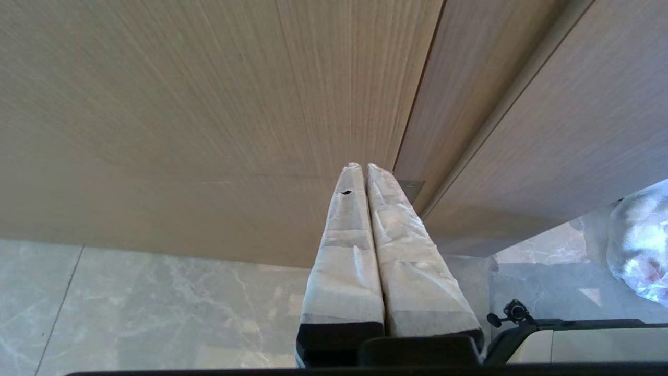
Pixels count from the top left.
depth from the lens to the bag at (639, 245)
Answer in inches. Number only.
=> 26.9
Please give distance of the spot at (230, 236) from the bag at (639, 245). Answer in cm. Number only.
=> 79.6
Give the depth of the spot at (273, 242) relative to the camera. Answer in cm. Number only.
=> 55.8
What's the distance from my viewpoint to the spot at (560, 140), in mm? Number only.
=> 264
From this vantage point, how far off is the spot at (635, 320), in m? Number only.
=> 0.444
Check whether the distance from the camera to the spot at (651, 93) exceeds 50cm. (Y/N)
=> N.
